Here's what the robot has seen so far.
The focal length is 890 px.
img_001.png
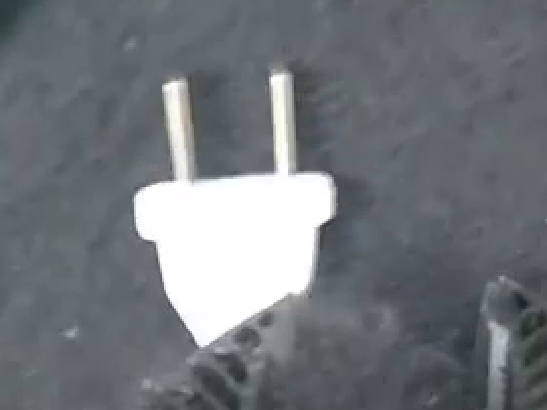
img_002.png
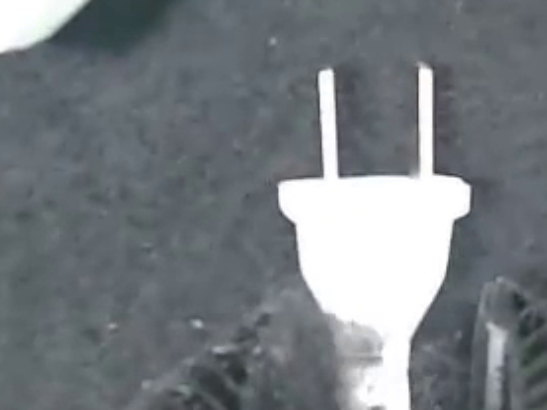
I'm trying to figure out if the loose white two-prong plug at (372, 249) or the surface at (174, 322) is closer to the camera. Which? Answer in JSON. {"estimate": "loose white two-prong plug at (372, 249)"}
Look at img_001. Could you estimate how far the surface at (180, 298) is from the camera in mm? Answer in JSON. {"estimate_mm": 126}
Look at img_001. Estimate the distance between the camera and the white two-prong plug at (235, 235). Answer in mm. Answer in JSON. {"estimate_mm": 121}
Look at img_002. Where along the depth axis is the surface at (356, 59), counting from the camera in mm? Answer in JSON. {"estimate_mm": 119}
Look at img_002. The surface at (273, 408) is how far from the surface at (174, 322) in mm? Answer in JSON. {"estimate_mm": 22}
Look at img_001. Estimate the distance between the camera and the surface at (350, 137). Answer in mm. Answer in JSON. {"estimate_mm": 118}
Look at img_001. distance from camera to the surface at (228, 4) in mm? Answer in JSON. {"estimate_mm": 114}
